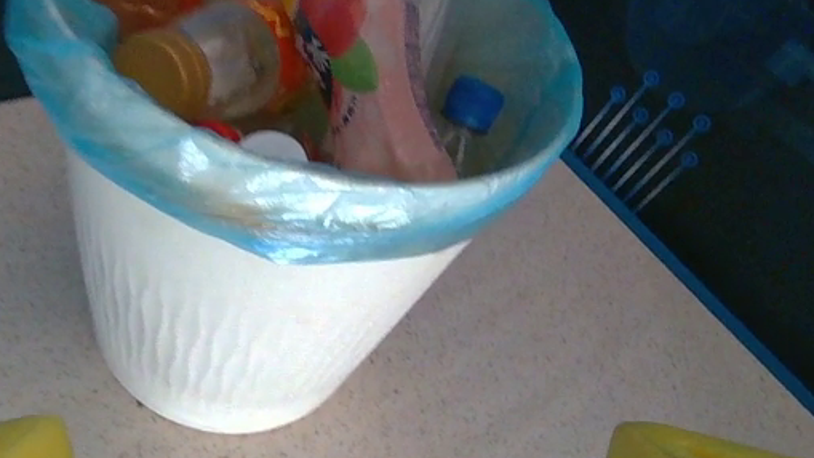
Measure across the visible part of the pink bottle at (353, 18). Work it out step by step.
Real span ≈ 5.6 cm
Edges: (298, 31), (412, 5)
Span in pixels = sqrt((412 - 298)^2 + (31 - 5)^2) = 117 px
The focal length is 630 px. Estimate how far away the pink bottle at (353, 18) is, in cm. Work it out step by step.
Distance = focal length * real span / span in pixels = 630 * 5.6 / 117 = 30.2 cm
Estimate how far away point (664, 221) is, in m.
0.73
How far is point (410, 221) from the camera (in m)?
0.24
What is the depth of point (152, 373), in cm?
38.8
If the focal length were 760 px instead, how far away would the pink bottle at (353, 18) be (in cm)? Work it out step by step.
Distance = focal length * real span / span in pixels = 760 * 5.6 / 117 = 36.4 cm
